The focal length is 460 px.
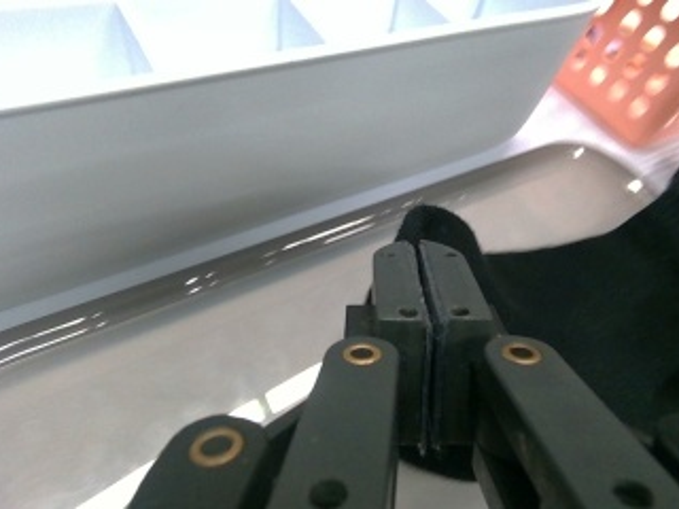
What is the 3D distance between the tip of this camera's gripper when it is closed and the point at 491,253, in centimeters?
9.1

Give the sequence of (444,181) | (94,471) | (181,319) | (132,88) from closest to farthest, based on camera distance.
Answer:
1. (132,88)
2. (94,471)
3. (181,319)
4. (444,181)

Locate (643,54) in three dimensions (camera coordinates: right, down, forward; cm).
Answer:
(15.7, -10.3, 22.6)

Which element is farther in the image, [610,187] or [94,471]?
[610,187]

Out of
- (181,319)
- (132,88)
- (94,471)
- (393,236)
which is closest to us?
(132,88)

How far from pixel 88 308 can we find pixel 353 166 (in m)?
0.104

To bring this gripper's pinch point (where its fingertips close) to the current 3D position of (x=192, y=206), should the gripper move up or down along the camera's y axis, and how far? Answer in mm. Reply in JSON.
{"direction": "up", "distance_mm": 23}

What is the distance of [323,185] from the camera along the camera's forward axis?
17.8 centimetres

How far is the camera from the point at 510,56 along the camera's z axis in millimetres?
169

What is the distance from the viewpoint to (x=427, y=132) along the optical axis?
7.28 inches

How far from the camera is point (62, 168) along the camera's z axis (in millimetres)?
114

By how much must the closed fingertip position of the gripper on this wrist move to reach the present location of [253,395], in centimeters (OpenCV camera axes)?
(-4.3, 3.6, 3.3)

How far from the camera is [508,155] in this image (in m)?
0.232

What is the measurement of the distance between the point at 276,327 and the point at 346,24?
146mm

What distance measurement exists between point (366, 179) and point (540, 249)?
0.081 metres

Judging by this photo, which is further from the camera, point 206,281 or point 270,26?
point 270,26

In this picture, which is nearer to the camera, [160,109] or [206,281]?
[160,109]

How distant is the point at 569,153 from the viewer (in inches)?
9.37

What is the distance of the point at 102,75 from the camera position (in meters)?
0.178

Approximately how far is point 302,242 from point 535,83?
4.89 inches

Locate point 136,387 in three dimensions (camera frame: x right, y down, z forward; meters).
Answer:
(-0.061, 0.040, 0.143)

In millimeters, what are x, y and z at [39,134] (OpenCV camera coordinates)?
(-65, -26, 104)

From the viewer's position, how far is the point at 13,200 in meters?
0.115

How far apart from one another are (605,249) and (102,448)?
20.4 centimetres

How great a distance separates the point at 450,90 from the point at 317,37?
53mm

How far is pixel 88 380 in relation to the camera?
14.2 cm

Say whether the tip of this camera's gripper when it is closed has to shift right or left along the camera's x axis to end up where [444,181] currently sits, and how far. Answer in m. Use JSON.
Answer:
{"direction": "right", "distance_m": 0.032}
